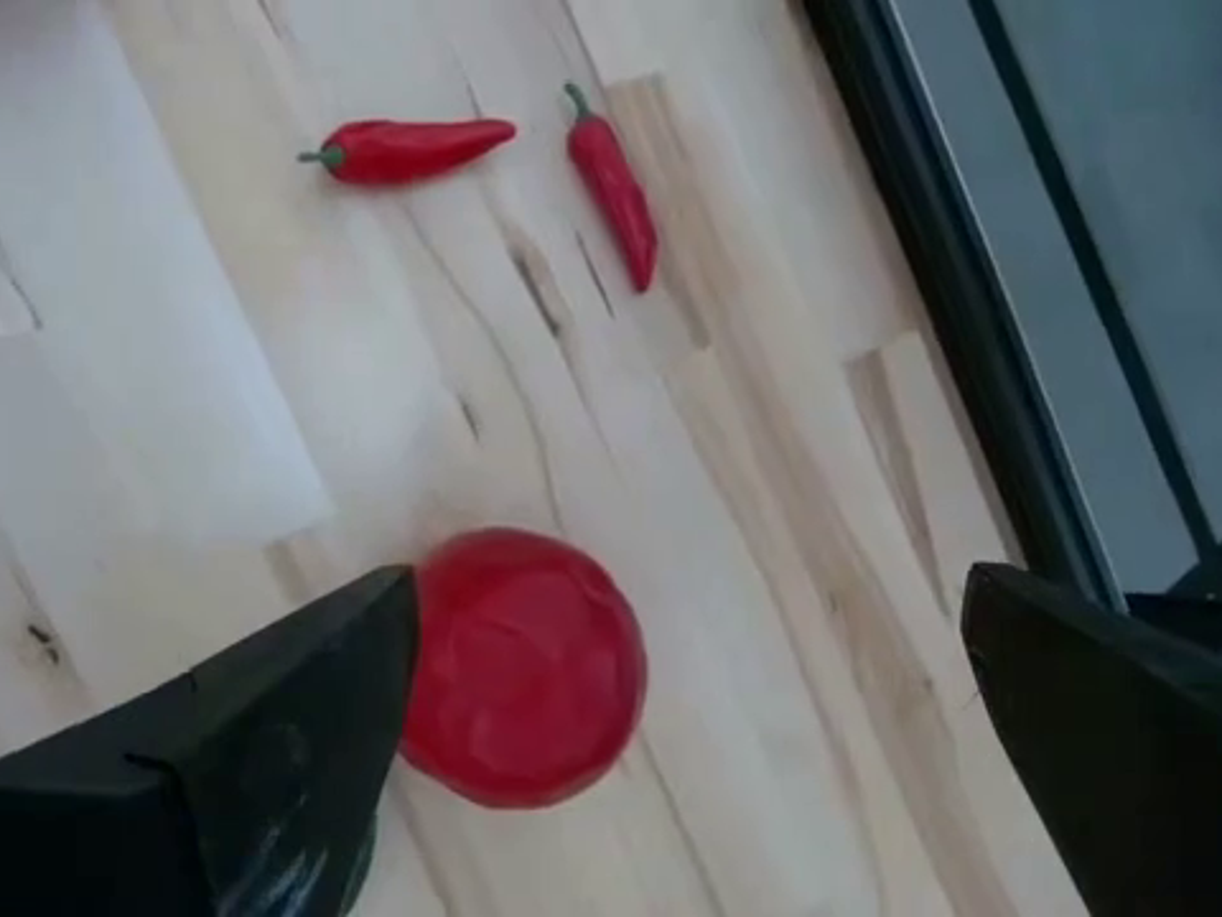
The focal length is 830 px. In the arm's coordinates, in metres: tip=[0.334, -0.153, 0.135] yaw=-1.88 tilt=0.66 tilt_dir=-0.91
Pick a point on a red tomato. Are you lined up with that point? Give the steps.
Red tomato: pixel (530, 678)
Spot straight below the gripper: (508, 604)
Error right in the picture: about 0.004 m
Error up in the picture: about -0.016 m
Picture right, in the arm's axes = (cos(yaw), sin(yaw)) = (cos(-1.88), sin(-1.88)) = (-0.304, -0.953)
Picture up, in the arm's axes = (-sin(yaw), cos(yaw)) = (0.953, -0.304)
Move = error right * picture right + error up * picture up = 0.004 * (-0.304, -0.953) + (-0.016) * (0.953, -0.304) = (-0.016, 0.001) m
Target = tip + move = (0.334, -0.153) + (-0.016, 0.001) = (0.318, -0.152) m
Length of the move = sqrt((-0.016)^2 + 0.001^2) = 0.016 m
Lined up (within 0.02 m)? 0.016 < 0.02, so yes
